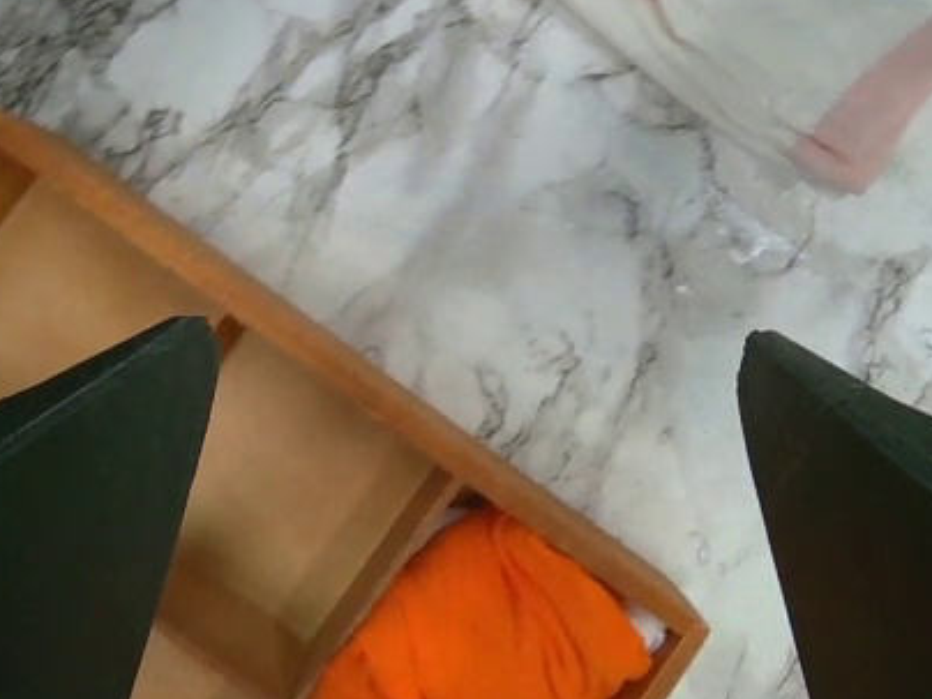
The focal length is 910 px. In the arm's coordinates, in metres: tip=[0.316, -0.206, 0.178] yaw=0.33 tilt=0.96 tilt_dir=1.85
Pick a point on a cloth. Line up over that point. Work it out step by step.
Cloth: pixel (492, 644)
Spot straight below the gripper: (452, 336)
Error right in the image ≈ 0.011 m
Error up in the image ≈ -0.088 m
Image right, in the arm's axes = (cos(yaw), sin(yaw)) = (cos(0.33), sin(0.33)) = (0.946, 0.324)
Image up, in the arm's axes = (-sin(yaw), cos(yaw)) = (-0.324, 0.946)
Move = error right × image right + error up × image up = 0.011 × (0.946, 0.324) + (-0.088) × (-0.324, 0.946) = (0.039, -0.080) m
Goal = tip + move = (0.316, -0.206) + (0.039, -0.080) = (0.355, -0.286) m
Distance to move = √(0.039² + (-0.080)²) = 0.089 m
Lined up before moving (within 0.02 m)? 0.089 ≥ 0.02, so no
